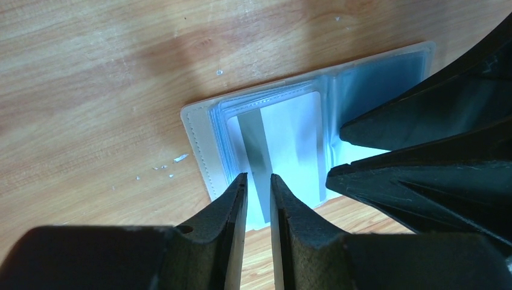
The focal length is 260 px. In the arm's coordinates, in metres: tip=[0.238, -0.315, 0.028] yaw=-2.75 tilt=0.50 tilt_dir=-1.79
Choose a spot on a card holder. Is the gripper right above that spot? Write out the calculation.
Card holder: pixel (262, 129)
Where the gripper would land: (252, 166)
Gap right in the picture ≈ 0.006 m
Gap up in the picture ≈ 0.025 m
Picture right, in the arm's axes = (cos(yaw), sin(yaw)) = (cos(-2.75), sin(-2.75)) = (-0.924, -0.382)
Picture up, in the arm's axes = (-sin(yaw), cos(yaw)) = (0.382, -0.924)
Move = gap right × picture right + gap up × picture up = 0.006 × (-0.924, -0.382) + 0.025 × (0.382, -0.924) = (0.004, -0.025) m
Goal = tip + move = (0.238, -0.315) + (0.004, -0.025) = (0.242, -0.340) m
Distance to move = √(0.004² + (-0.025)²) = 0.025 m
Lined up (within 0.02 m)? 0.025 ≥ 0.02, so no
